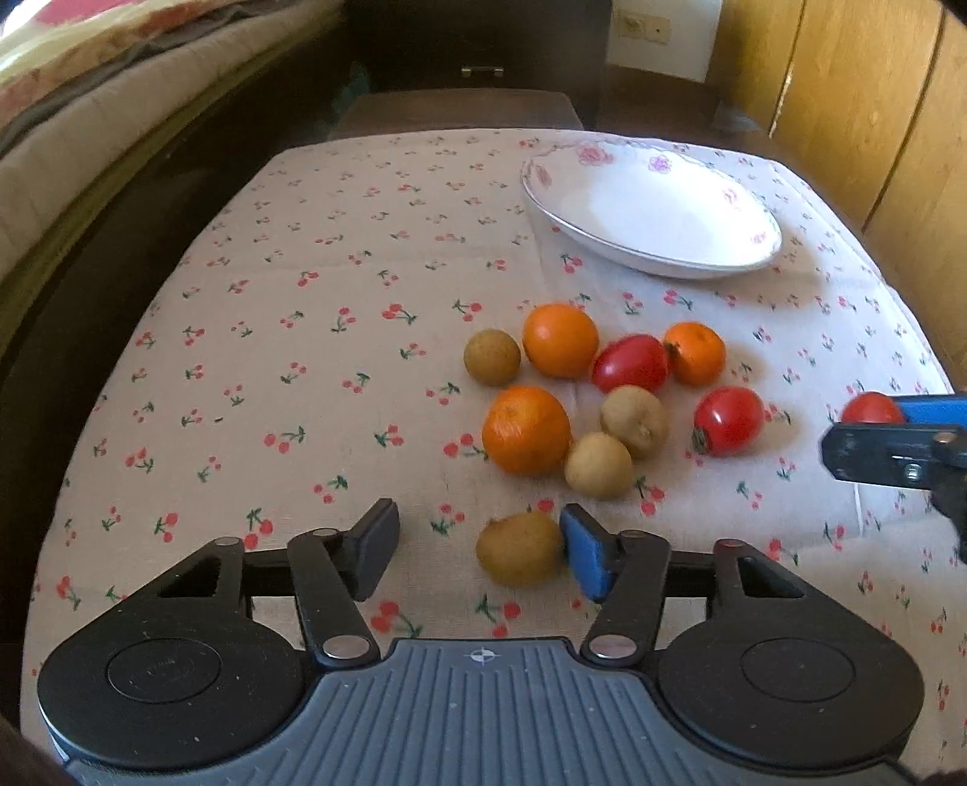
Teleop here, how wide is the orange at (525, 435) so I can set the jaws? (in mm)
Approx. 34 mm
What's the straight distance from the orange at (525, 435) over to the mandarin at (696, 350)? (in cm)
Approx. 9.9 cm
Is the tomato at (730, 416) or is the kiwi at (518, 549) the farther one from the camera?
The tomato
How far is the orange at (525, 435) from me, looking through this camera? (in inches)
Approx. 6.5 in
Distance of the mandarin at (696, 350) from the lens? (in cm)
Approx. 19.7 cm
